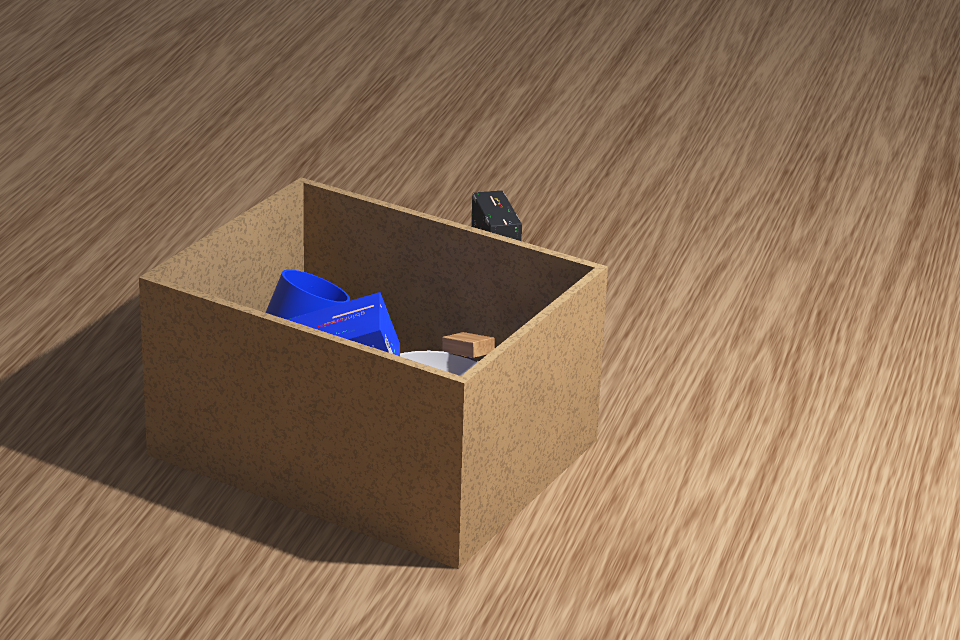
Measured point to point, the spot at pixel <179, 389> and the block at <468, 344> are 0.31 metres apart.
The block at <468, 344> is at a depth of 2.49 metres.
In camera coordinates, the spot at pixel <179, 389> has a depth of 2.46 metres.
